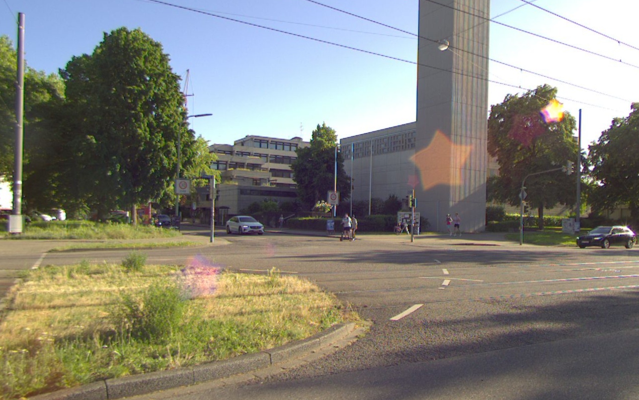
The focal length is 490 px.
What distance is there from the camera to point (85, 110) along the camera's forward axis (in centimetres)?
3910

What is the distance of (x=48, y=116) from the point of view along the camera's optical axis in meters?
42.5

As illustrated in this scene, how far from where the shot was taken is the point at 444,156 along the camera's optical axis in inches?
1804

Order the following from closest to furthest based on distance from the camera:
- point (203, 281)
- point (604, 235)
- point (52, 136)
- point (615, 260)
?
point (203, 281) < point (615, 260) < point (604, 235) < point (52, 136)

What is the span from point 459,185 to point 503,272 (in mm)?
36115

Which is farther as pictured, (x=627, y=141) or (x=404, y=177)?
(x=404, y=177)

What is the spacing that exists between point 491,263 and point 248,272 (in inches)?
295

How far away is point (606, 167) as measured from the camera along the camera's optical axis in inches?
2056

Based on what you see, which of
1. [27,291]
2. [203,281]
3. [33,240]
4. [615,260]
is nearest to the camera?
[27,291]

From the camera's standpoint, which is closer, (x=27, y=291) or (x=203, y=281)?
(x=27, y=291)

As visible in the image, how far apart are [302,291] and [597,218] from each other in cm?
8203

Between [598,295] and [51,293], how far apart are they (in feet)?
29.9

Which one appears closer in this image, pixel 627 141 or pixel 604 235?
pixel 604 235

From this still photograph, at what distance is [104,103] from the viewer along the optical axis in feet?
128

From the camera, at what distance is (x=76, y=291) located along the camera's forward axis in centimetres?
779

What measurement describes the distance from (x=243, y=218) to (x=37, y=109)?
66.4 feet

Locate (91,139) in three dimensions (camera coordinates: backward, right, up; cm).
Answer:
(-3762, -1700, 435)

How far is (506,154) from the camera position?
2254 inches

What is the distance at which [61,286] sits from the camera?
7.99 m

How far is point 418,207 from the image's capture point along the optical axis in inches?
1925

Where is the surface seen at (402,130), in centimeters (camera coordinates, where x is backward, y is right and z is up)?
(-7373, 1267, 1009)

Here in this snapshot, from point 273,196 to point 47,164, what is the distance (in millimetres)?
40500

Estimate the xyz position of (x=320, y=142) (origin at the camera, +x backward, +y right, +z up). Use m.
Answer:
(-75.71, 0.28, 8.55)
